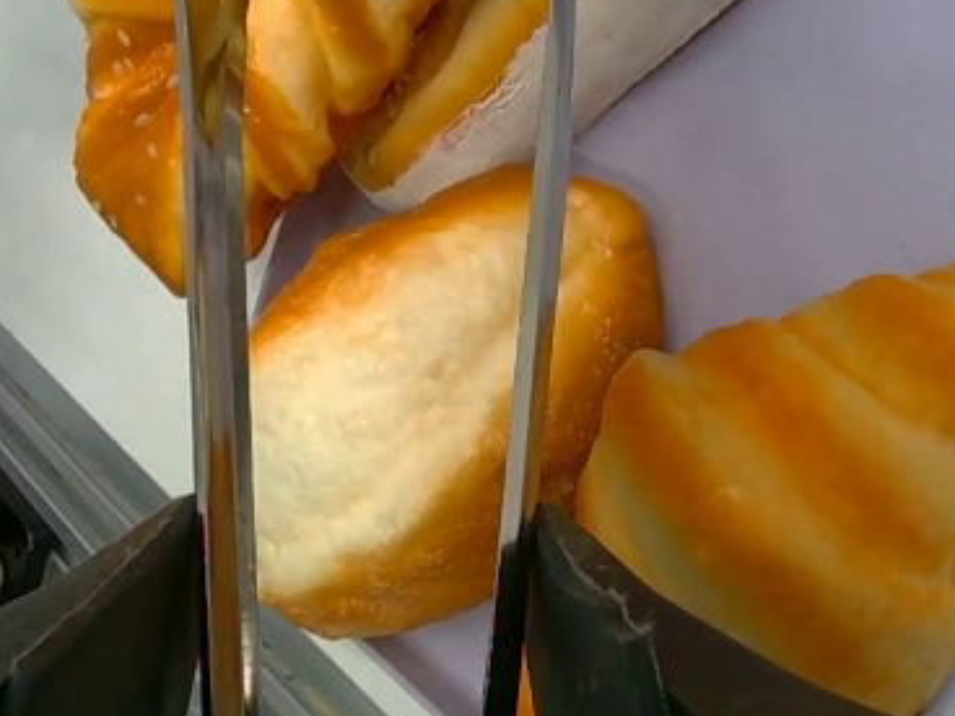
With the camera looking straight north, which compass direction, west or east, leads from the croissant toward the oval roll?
west
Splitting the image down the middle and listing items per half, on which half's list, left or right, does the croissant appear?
right
